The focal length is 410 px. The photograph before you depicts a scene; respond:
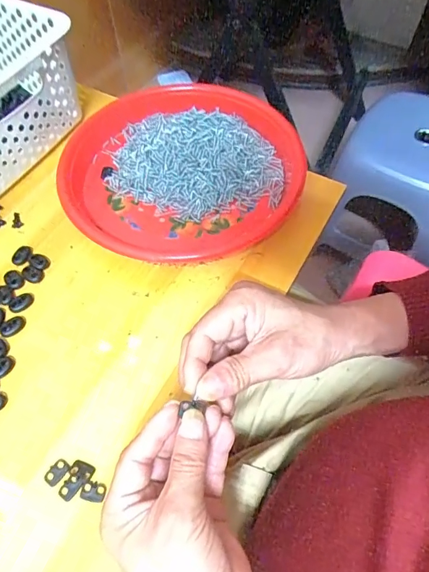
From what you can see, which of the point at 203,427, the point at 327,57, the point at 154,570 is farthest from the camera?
the point at 327,57

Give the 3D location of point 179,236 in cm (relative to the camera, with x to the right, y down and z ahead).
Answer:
(-3.5, -5.0, 41.2)

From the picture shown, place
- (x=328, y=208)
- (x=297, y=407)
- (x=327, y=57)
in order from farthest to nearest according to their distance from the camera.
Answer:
(x=327, y=57) > (x=328, y=208) > (x=297, y=407)

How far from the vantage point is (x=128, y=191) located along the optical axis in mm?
440

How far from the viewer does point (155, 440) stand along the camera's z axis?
265 millimetres

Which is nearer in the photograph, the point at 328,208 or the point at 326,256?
the point at 328,208

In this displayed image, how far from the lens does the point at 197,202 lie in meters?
0.427

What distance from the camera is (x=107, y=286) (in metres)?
0.392

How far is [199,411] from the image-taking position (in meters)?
0.272

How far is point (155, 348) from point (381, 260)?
0.246 meters

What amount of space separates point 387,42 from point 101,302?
1106 millimetres

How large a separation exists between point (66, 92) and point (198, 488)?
0.426 m

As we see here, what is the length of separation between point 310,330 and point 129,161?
28.4 centimetres

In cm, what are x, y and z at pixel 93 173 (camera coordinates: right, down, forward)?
(-13.5, -12.5, 45.9)

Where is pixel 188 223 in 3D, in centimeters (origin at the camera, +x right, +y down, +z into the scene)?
(-2.7, -6.4, 42.0)

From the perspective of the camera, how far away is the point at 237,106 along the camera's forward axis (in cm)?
49.0

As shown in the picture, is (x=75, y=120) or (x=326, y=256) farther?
(x=326, y=256)

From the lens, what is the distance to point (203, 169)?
42.8 cm

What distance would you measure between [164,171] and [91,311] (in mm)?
164

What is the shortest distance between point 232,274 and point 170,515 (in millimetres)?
220

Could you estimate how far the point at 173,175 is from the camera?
16.99 inches

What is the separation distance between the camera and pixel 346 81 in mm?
1225

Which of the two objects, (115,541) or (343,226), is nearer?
(115,541)
